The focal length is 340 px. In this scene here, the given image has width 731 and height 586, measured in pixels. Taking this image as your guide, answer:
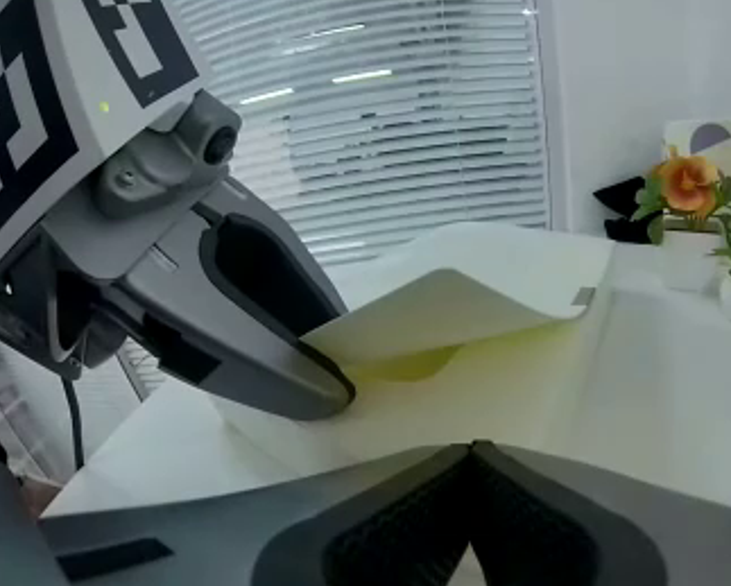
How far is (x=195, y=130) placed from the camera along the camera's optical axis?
0.133 m

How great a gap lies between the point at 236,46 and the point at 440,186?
1.501 feet

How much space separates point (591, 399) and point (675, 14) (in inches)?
26.85

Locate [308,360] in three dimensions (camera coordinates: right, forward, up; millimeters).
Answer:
(-24, 145, -28)

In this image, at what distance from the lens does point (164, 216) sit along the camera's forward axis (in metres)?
0.135

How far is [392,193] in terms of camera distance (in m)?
0.602

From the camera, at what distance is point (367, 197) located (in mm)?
614

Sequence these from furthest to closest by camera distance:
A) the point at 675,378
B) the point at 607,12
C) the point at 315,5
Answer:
1. the point at 315,5
2. the point at 607,12
3. the point at 675,378

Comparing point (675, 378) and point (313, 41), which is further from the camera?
point (313, 41)

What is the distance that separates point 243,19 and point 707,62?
0.836 meters

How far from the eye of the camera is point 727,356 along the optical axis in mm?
157

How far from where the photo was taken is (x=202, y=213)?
5.97 inches

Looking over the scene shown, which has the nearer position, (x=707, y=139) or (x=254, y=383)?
(x=254, y=383)

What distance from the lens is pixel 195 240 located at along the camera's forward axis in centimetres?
14.0

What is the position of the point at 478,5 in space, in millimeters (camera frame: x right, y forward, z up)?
(160, 452, 494)

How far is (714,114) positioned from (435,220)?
0.561 meters

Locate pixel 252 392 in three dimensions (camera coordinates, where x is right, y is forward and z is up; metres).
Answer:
(-0.045, 0.138, -0.039)

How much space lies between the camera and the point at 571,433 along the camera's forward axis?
0.168 m

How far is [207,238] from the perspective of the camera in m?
0.144

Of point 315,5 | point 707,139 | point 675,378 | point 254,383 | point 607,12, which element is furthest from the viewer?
point 315,5

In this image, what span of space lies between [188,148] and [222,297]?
0.207ft

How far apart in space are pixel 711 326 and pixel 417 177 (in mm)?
501

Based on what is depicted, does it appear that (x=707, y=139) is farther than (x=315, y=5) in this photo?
No
